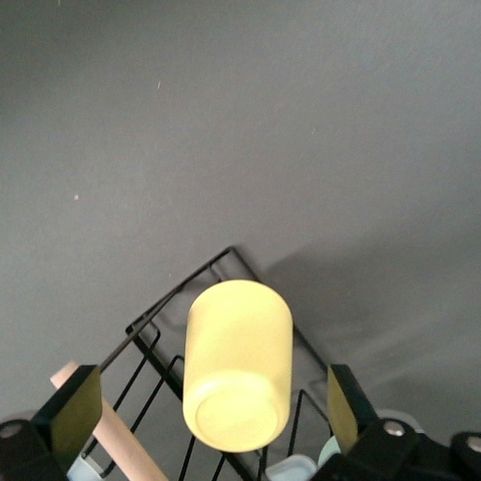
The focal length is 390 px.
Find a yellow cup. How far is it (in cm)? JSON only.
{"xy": [238, 361], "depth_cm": 20.3}
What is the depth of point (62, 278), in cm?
38.0
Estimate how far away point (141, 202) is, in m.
0.35
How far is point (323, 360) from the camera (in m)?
0.35
